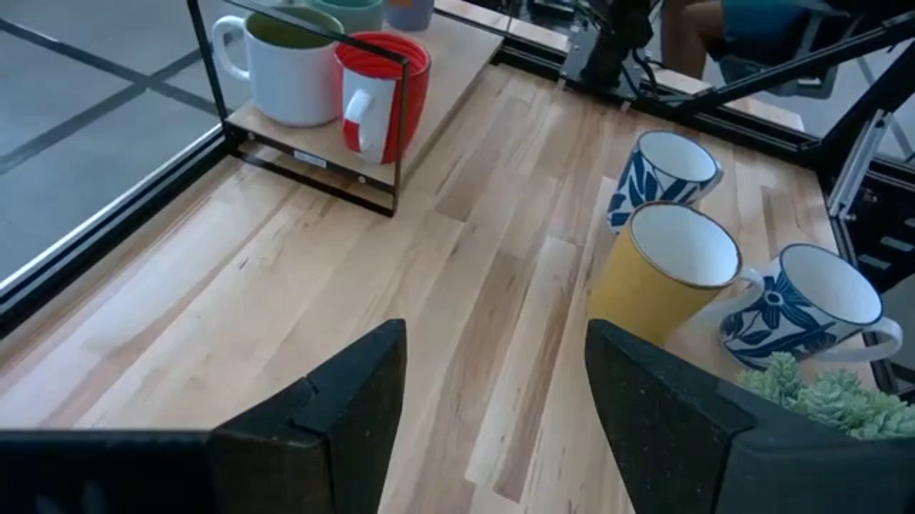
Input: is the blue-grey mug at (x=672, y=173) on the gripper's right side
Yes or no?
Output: yes
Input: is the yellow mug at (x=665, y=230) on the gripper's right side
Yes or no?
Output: yes
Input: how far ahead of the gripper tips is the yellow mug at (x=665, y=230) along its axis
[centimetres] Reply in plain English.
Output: The forward distance from the fingertips along the gripper's axis to the yellow mug at (x=665, y=230) is 29.1 centimetres.
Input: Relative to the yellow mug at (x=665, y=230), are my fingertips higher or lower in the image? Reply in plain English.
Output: The fingertips are lower in the image.
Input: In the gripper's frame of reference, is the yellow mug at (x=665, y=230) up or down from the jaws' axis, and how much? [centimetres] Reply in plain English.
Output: The gripper's vertical error to the yellow mug at (x=665, y=230), expressed in its own frame, is 5.7 centimetres down.
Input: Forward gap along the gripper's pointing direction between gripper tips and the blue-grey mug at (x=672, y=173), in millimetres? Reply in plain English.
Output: The axial distance from the jaws to the blue-grey mug at (x=672, y=173) is 384 millimetres.
